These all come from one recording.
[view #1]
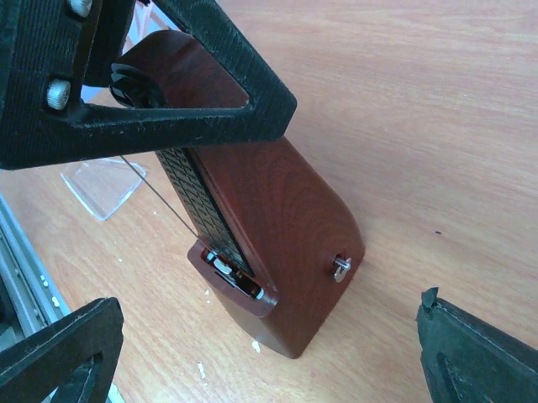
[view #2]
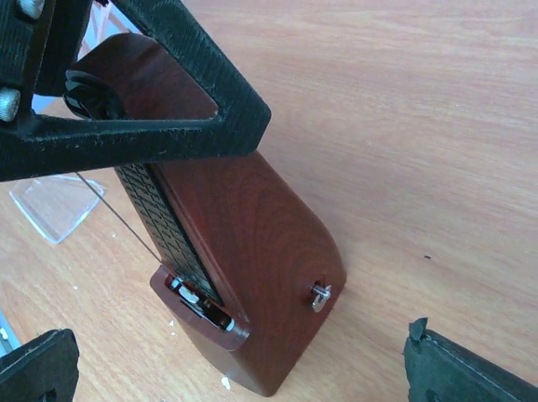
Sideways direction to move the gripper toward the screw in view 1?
left
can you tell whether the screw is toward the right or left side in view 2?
left
